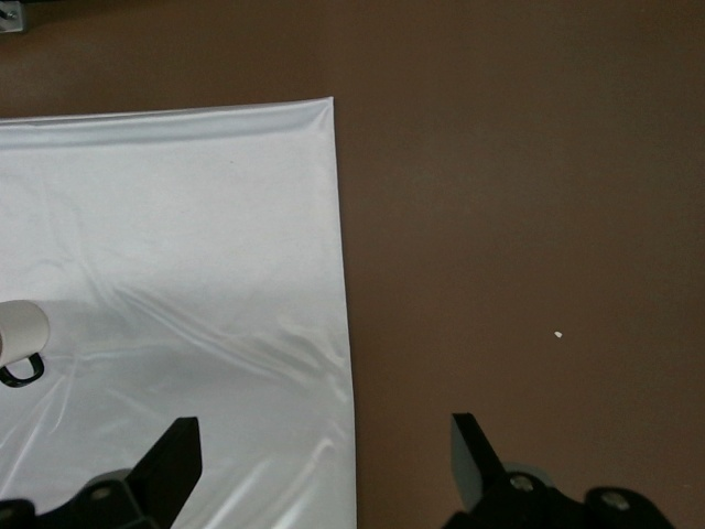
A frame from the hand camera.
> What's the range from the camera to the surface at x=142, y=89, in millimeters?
553
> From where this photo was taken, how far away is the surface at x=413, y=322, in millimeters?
552
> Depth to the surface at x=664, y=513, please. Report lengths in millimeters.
544
